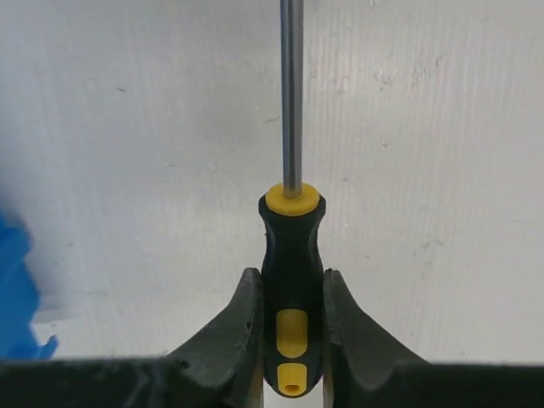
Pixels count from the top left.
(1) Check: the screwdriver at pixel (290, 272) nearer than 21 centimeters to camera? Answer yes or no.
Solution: Yes
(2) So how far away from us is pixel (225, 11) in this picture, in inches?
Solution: 9.4 inches
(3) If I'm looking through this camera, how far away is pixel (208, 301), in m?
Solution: 0.310 meters
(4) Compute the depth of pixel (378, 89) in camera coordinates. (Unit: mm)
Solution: 260 millimeters
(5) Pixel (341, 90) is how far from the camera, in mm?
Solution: 259 millimeters
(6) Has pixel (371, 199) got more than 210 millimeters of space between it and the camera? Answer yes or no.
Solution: Yes
